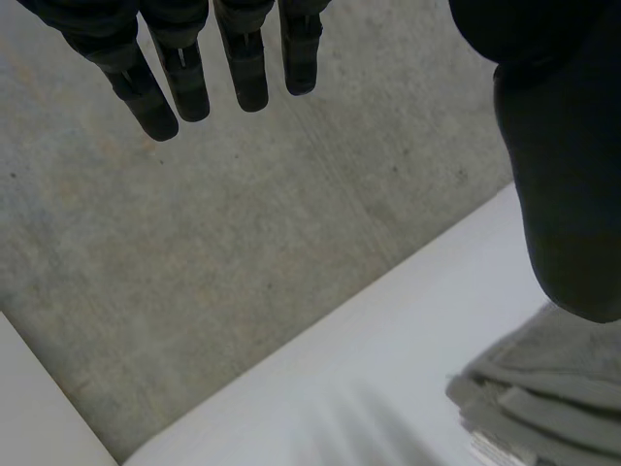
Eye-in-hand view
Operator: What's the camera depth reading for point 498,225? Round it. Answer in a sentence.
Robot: It's about 58 centimeters away.
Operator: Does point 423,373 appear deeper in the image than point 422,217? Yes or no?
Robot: no
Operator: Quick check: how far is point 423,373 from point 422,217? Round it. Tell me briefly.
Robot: ~42 centimeters
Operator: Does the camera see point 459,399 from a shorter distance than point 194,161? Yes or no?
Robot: yes
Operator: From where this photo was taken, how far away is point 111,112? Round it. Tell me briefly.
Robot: 61 centimeters or so.
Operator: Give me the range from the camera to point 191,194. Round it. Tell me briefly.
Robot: Estimated at 63 centimeters.
